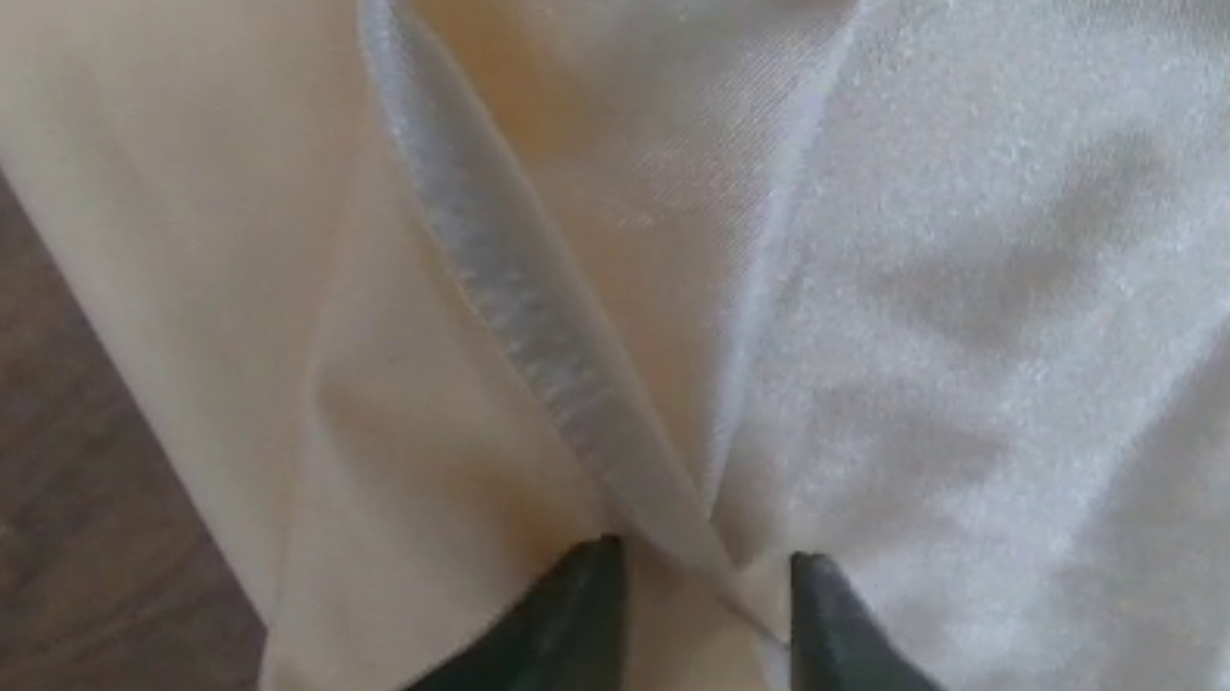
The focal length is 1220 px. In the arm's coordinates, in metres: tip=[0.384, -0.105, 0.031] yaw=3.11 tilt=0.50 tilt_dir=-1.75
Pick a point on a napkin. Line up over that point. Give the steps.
Napkin: pixel (1063, 85)
Where the gripper would land: (700, 534)
Gap right in the picture ≈ 0.044 m
Gap up in the picture ≈ 0.056 m
Picture right, in the arm's axes = (cos(yaw), sin(yaw)) = (cos(3.11), sin(3.11)) = (-1.000, 0.032)
Picture up, in the arm's axes = (-sin(yaw), cos(yaw)) = (-0.032, -1.000)
Move = gap right * picture right + gap up * picture up = 0.044 * (-1.000, 0.032) + 0.056 * (-0.032, -1.000) = (-0.046, -0.055) m
Goal = tip + move = (0.384, -0.105) + (-0.046, -0.055) = (0.338, -0.160) m
Distance to move = sqrt((-0.046)^2 + (-0.055)^2) = 0.072 m
Already lined up (within 0.02 m)? 0.072 >= 0.02, so no
